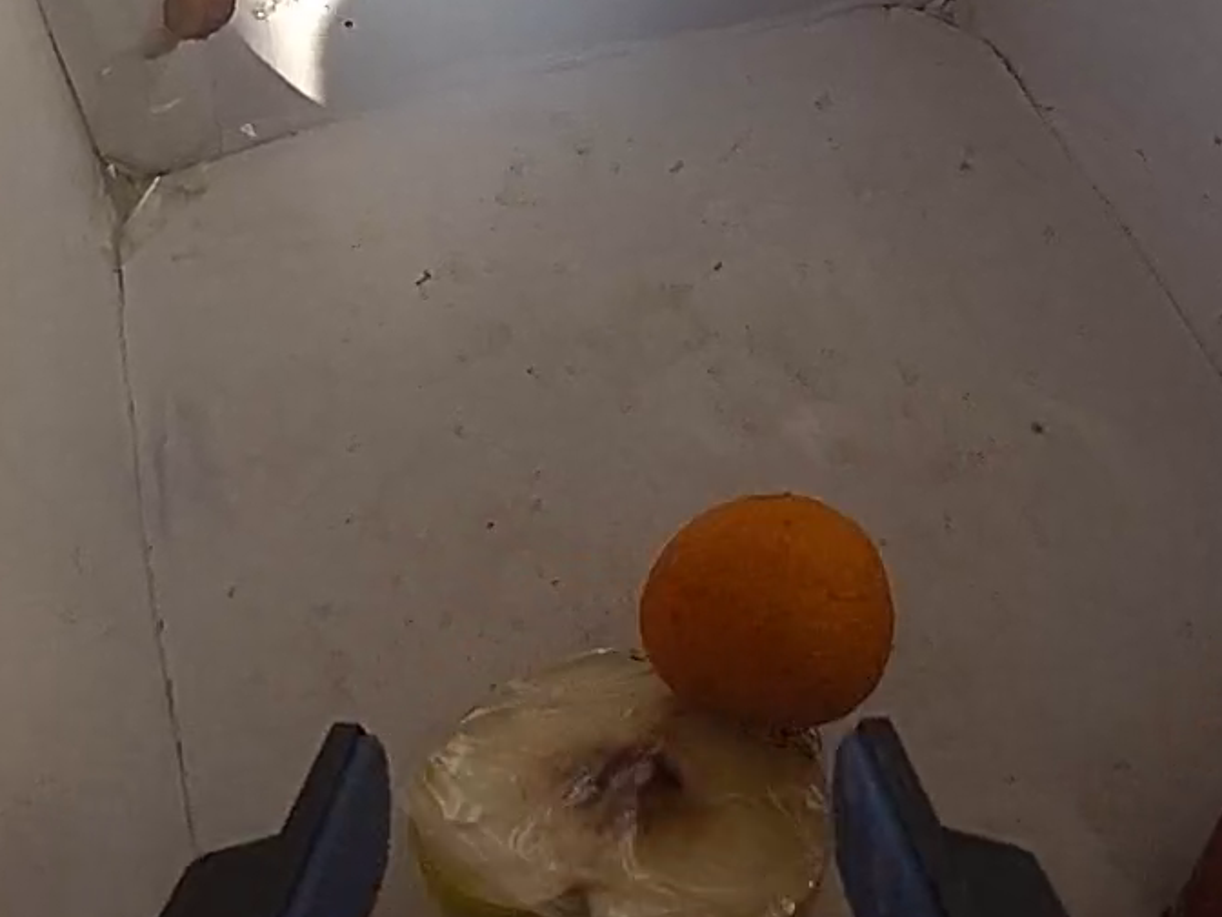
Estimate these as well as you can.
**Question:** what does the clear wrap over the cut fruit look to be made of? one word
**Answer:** plastic

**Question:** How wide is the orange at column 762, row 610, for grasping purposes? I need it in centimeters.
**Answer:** 3.6 centimeters

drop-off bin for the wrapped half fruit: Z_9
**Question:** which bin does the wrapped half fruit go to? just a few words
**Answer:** Z_9

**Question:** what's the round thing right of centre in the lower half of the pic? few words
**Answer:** an orange

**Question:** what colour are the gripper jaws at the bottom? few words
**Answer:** dark blue and black

